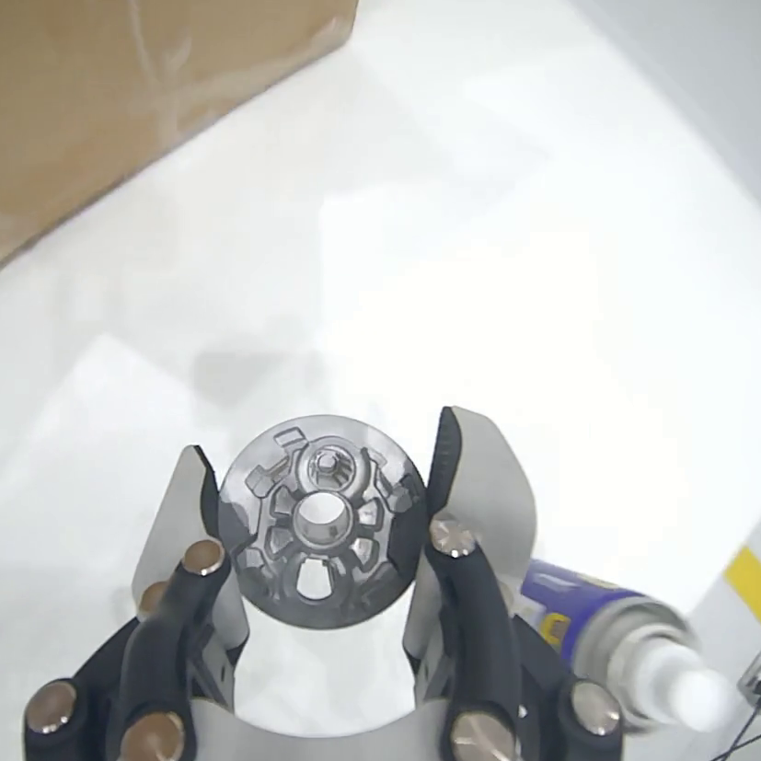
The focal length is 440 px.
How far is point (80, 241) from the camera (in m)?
0.212
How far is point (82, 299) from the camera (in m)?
0.211
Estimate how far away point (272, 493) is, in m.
0.104
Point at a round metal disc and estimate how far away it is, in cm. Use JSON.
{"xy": [322, 505], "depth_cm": 10.2}
